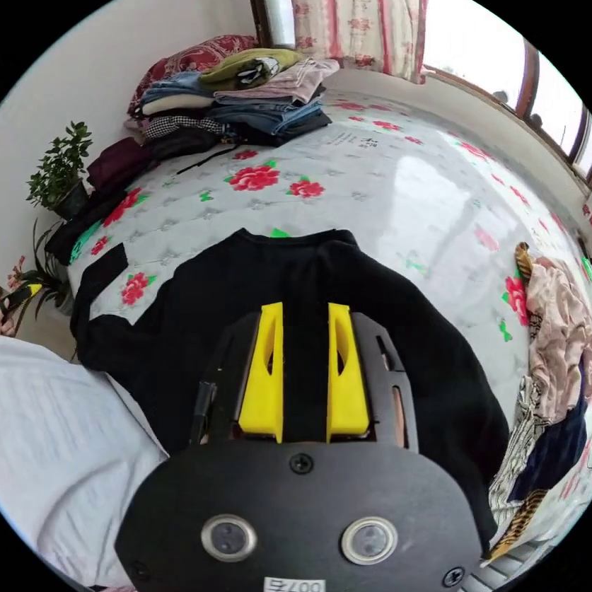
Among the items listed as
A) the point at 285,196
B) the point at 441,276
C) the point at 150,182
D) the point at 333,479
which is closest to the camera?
the point at 333,479

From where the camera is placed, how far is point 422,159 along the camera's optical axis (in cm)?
53.6

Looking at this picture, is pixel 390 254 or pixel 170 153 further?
pixel 170 153

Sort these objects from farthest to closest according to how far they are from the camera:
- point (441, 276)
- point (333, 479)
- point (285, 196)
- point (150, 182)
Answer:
point (150, 182)
point (285, 196)
point (441, 276)
point (333, 479)

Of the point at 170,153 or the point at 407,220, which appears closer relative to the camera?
the point at 407,220

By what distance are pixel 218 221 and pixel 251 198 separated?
0.319 feet

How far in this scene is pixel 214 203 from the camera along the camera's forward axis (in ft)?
1.446

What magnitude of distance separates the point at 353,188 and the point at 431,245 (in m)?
0.226

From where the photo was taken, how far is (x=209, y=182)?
496 mm

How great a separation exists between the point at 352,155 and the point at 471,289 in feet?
1.689

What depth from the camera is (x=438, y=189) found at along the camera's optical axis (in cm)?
44.5

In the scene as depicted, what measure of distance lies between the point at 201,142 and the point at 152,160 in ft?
0.814

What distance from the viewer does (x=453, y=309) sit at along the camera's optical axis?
282mm

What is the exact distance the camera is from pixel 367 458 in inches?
1.60

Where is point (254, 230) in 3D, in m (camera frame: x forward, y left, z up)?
(0.380, 0.081, 0.130)

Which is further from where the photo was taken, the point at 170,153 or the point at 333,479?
the point at 170,153

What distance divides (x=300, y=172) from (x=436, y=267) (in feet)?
1.329

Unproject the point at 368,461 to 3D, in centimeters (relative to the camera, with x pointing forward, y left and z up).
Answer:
(4.0, -2.0, -4.4)

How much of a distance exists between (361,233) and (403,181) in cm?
27.8

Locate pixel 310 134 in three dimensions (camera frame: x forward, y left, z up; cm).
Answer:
(62.8, -5.8, 62.6)

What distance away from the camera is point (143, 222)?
1.463 feet

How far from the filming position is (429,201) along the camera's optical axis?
16.40 inches

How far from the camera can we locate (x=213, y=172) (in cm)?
52.7
